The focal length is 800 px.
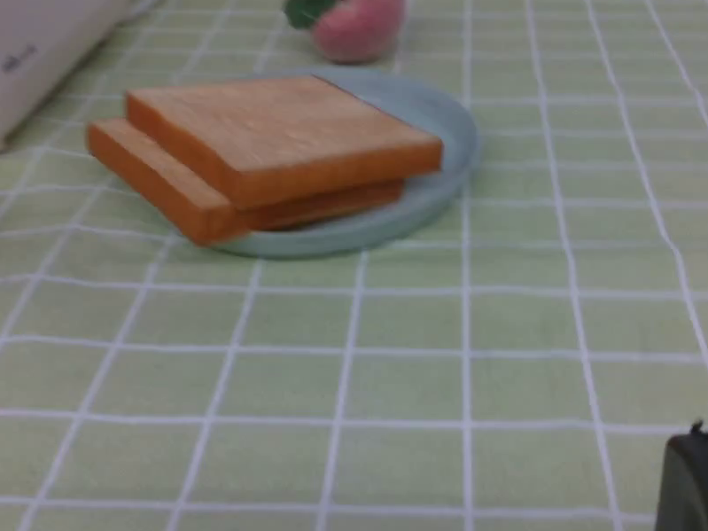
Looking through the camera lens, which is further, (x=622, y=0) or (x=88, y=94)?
(x=622, y=0)

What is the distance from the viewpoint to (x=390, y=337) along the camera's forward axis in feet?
1.094

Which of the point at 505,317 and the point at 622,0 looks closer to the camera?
the point at 505,317

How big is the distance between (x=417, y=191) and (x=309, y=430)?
0.537ft

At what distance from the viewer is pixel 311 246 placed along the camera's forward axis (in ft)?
1.232

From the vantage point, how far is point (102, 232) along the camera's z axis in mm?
407

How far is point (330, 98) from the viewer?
17.45 inches

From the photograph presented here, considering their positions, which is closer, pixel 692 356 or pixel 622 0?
pixel 692 356

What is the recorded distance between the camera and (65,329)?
349mm

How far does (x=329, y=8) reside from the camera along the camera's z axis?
0.530 m

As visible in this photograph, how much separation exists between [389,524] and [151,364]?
125mm

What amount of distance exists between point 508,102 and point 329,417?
284mm

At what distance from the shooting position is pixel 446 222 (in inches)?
15.78

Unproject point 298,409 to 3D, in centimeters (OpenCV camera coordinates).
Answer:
(-2.1, 5.5, 30.3)

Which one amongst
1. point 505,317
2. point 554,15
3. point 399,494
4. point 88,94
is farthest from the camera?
point 554,15

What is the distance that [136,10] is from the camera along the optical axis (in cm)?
66.8

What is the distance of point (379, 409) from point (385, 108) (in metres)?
0.246

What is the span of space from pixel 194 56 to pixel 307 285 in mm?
293

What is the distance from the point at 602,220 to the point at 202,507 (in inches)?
9.38

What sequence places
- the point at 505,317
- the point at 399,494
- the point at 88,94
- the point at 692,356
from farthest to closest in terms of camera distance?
1. the point at 88,94
2. the point at 505,317
3. the point at 692,356
4. the point at 399,494

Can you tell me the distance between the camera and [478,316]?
0.341 meters

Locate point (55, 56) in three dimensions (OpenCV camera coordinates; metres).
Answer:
(-0.180, -0.126, 0.505)

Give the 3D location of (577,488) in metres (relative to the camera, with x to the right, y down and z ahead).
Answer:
(0.075, 0.075, 0.265)
